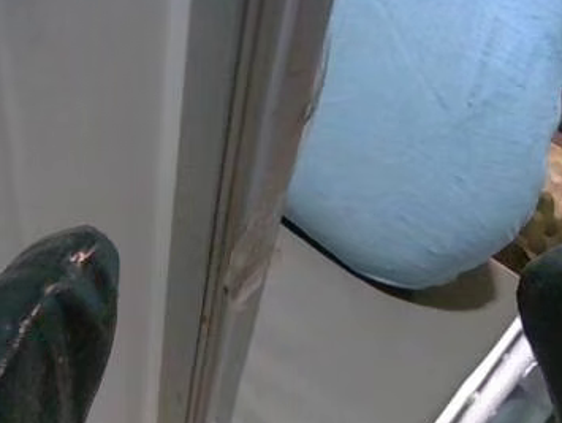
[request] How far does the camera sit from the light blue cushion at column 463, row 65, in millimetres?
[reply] 534
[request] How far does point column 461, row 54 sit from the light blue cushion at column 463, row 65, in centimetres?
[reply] 0.9
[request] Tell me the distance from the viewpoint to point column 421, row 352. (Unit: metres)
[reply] 0.578
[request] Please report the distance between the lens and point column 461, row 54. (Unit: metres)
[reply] 0.534
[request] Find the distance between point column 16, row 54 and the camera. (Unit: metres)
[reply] 0.186
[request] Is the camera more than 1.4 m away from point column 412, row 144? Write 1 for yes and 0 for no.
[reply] 0
